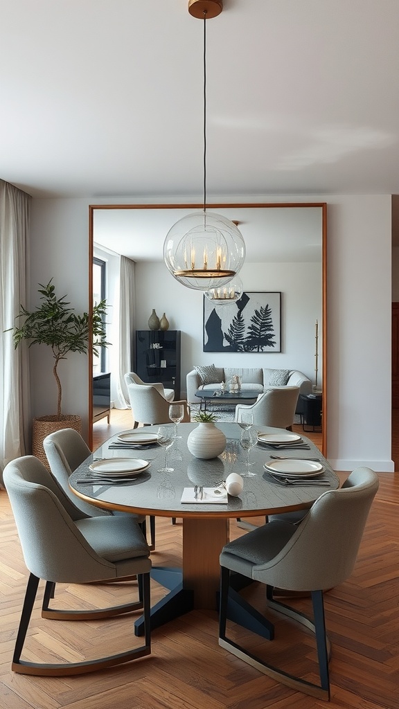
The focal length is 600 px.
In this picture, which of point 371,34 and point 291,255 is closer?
point 371,34

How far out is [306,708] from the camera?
2033 millimetres

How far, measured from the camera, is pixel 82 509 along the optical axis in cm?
285

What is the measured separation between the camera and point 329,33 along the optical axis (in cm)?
260

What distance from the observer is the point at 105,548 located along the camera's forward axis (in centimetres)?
231

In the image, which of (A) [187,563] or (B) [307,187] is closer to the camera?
(A) [187,563]

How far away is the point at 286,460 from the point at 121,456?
0.76m

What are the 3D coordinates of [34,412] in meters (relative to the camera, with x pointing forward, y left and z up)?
(5.72, 1.58, -0.56)

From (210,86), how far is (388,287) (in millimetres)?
2966

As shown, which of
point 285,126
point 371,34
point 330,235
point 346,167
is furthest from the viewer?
point 330,235

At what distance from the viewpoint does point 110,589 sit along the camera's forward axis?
9.85 feet

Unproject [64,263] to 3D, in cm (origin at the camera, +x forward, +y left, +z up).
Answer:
(568, 128, 87)

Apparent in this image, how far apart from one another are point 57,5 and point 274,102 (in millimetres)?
1373

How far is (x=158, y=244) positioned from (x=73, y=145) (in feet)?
5.44

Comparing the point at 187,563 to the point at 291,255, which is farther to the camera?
the point at 291,255

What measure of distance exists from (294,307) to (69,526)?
3799mm

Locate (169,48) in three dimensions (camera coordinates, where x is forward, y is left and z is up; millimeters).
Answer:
(2732, 138, 1406)

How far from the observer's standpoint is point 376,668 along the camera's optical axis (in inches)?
89.9

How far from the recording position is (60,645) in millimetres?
2438

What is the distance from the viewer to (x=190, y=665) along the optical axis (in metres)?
2.29

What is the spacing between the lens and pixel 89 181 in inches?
200

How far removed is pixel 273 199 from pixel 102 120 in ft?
7.52

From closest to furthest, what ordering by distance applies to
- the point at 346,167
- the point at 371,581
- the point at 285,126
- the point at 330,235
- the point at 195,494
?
the point at 195,494, the point at 371,581, the point at 285,126, the point at 346,167, the point at 330,235
